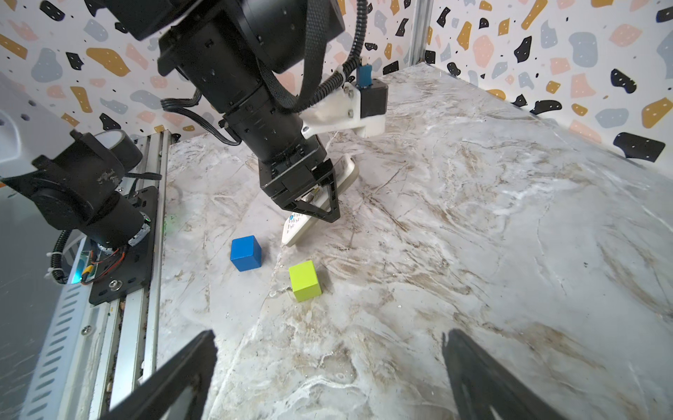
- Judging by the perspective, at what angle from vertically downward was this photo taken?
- 41°.
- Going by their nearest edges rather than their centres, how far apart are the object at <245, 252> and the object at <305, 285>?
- 2 in.
